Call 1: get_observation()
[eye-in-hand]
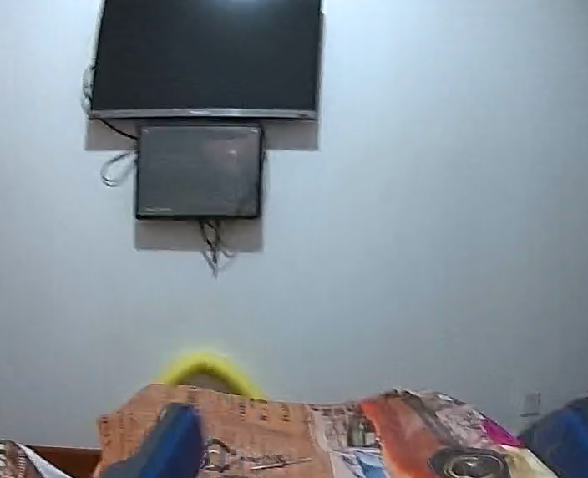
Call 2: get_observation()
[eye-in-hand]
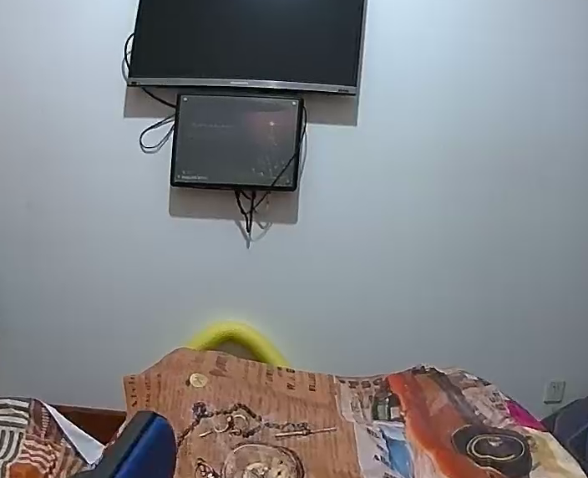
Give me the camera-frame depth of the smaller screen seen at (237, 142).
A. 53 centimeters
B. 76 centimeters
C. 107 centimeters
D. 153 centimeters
D.
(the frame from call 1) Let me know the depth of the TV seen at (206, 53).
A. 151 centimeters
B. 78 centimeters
A.
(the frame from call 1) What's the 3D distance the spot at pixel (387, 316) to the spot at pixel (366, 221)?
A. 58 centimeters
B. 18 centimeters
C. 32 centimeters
C.
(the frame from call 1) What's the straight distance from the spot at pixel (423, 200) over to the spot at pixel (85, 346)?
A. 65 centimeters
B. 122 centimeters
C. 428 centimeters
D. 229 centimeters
B.
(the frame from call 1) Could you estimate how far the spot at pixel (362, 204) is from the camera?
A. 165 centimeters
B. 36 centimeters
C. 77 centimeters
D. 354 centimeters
A.
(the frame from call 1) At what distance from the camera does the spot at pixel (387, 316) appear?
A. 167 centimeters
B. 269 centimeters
A.
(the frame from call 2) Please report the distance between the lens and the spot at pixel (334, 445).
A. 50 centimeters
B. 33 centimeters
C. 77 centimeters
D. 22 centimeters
C.
